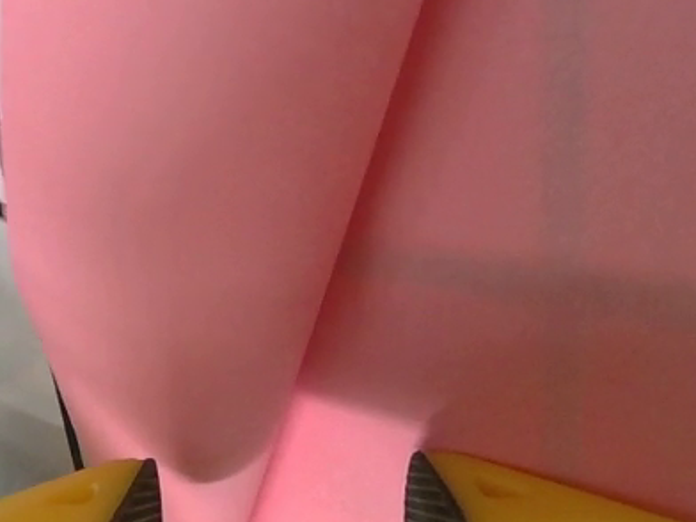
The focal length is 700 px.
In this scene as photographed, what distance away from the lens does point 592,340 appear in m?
0.077

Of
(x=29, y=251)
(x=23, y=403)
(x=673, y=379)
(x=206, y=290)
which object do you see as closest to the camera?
(x=673, y=379)

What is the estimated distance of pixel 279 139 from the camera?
0.281ft

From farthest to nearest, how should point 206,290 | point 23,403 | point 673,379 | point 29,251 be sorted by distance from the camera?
point 23,403, point 29,251, point 206,290, point 673,379

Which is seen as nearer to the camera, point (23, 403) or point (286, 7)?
point (286, 7)

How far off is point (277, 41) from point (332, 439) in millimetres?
56

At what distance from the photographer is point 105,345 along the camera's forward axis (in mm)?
123

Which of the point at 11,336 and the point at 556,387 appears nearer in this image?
the point at 556,387

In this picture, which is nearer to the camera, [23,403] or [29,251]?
[29,251]

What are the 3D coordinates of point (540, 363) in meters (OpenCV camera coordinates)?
(0.021, 0.011, 0.081)

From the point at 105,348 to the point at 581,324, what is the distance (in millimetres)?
83

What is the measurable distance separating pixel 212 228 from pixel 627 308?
0.174ft

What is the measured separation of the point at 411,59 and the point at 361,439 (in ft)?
0.172

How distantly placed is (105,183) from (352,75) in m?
0.047

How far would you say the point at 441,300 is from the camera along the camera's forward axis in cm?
8.5

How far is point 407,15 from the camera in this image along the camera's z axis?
75mm

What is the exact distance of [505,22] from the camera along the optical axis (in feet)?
0.228

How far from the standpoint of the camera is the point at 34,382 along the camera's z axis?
14.6 centimetres

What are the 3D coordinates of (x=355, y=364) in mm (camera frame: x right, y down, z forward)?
(1, 14, 95)

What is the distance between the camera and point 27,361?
0.476ft

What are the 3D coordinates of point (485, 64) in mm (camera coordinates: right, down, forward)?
(14, -20, 72)

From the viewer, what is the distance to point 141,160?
9.9 centimetres

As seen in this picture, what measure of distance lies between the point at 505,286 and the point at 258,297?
36 millimetres
